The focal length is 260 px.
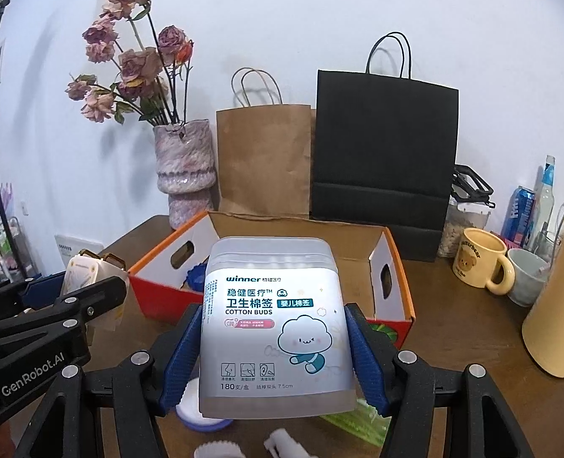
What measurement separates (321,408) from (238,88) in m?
0.574

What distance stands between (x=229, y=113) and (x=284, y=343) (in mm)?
502

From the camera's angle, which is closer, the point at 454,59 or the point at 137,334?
the point at 137,334

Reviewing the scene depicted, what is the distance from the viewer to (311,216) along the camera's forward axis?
0.468 m

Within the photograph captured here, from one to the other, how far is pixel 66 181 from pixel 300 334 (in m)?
1.075

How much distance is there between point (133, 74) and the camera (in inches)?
12.73

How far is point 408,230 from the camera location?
43.1 cm

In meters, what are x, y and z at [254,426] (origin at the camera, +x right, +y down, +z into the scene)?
(-0.024, 0.176, 0.179)

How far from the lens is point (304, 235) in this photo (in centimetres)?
44.6

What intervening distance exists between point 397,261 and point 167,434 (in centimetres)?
32.5

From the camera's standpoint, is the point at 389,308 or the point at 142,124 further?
the point at 142,124

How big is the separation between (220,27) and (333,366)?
64.1 cm

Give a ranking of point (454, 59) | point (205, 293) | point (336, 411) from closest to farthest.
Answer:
point (336, 411) → point (205, 293) → point (454, 59)

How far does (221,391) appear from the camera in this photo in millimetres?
75

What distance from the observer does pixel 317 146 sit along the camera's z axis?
0.418m

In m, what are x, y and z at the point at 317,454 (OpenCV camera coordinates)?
(0.032, 0.188, 0.152)

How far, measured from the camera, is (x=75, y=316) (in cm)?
8.7

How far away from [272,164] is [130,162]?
44.6cm

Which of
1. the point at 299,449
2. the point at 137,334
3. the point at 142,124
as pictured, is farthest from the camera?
the point at 142,124

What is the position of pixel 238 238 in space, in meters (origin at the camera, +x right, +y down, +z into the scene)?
(-0.021, 0.004, 0.122)

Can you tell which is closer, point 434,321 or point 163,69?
point 434,321

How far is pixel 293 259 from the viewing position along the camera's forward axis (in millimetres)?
116

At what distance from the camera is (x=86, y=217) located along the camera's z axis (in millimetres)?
768
